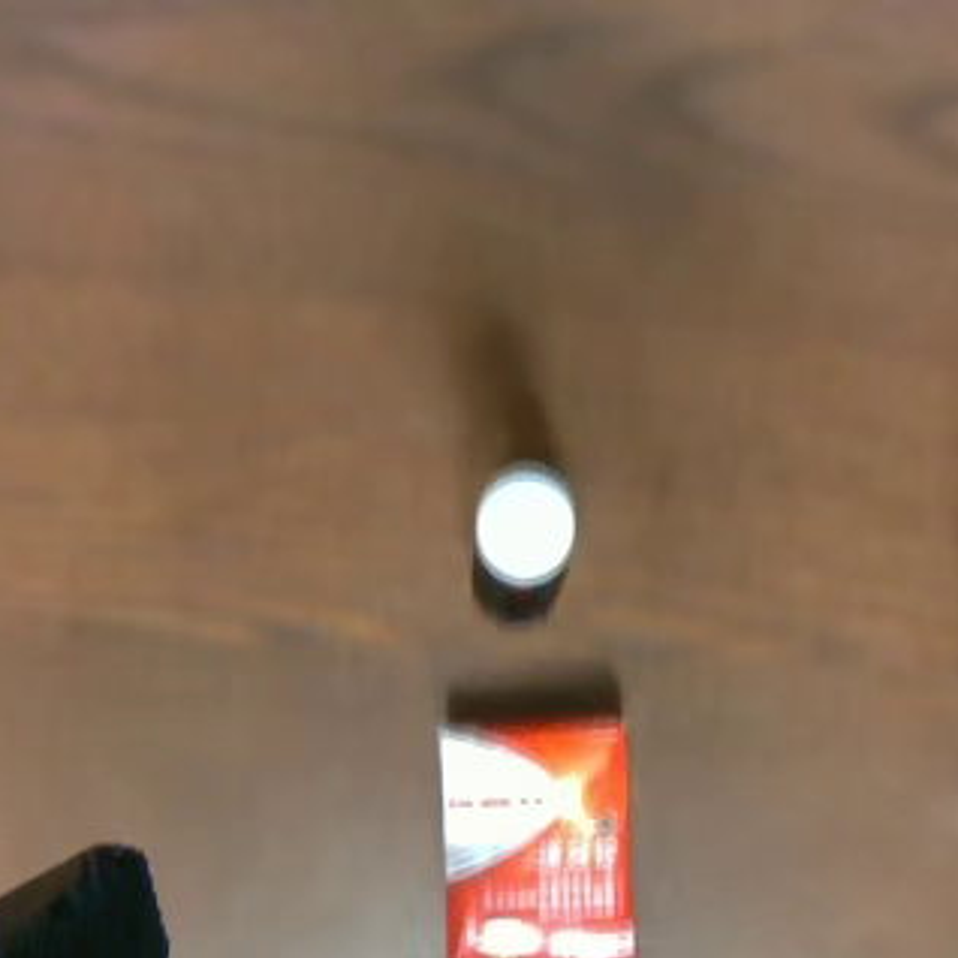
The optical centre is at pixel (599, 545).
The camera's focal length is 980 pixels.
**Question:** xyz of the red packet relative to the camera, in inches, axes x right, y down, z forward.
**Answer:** (-1.0, 3.3, 14.0)

